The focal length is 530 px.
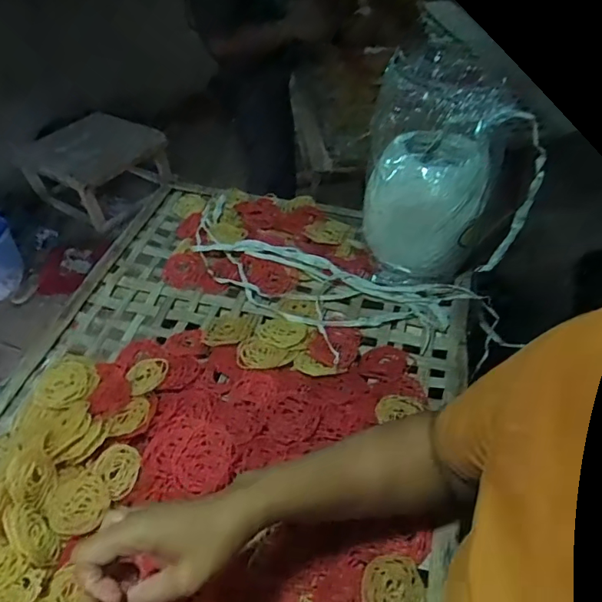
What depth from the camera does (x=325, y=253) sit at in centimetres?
84.2

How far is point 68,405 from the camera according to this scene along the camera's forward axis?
26.40 inches

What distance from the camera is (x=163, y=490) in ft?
1.900

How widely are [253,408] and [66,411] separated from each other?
24.1cm

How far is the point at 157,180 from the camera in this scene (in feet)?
8.343

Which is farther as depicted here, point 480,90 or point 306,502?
point 480,90

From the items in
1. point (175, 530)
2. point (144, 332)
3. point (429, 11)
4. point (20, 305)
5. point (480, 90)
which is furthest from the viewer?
point (20, 305)

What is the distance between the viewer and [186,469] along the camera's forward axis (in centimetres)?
58.5

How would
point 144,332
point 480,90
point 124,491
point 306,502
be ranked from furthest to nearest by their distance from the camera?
point 144,332
point 480,90
point 124,491
point 306,502

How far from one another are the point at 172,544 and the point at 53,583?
0.251 metres

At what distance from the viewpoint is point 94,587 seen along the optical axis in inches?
13.78

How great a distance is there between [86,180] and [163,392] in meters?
1.942

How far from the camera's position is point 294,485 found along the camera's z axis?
0.416 m

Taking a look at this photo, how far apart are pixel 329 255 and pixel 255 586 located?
1.616 ft

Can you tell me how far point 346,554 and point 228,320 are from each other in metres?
0.365

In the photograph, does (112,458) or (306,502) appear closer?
(306,502)

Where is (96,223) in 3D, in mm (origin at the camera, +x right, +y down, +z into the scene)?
(-972, -370, 2508)

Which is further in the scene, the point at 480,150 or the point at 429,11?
the point at 429,11

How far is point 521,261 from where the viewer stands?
0.834 metres

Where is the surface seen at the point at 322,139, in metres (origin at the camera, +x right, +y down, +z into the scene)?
(0.049, -0.379, 1.238)

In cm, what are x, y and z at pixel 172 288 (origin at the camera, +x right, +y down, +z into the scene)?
(-20.3, -2.0, 83.3)

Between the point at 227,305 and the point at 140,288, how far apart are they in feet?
0.502

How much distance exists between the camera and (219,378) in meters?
0.697
